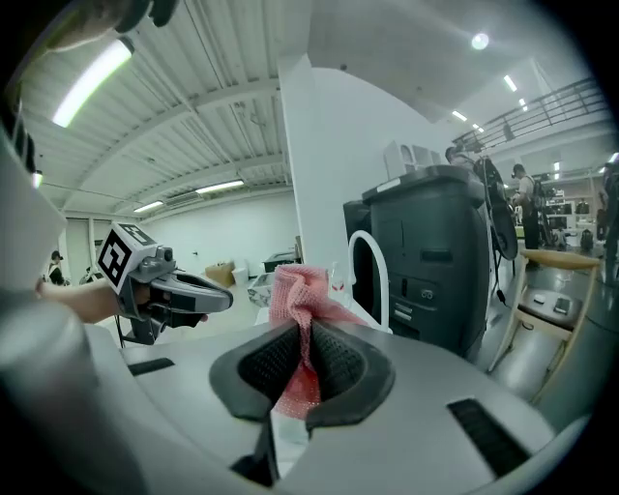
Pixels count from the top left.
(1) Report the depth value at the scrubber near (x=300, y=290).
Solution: roughly 0.08 meters
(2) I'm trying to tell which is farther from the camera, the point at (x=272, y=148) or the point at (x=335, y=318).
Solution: the point at (x=272, y=148)
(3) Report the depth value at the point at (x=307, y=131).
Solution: roughly 0.72 meters
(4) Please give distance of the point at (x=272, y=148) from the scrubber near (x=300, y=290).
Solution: roughly 3.25 meters
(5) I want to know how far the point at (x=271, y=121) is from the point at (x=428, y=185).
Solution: roughly 2.41 meters
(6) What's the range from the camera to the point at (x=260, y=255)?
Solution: roughly 4.19 meters
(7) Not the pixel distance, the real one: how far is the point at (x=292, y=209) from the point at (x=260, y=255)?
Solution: roughly 1.67 meters
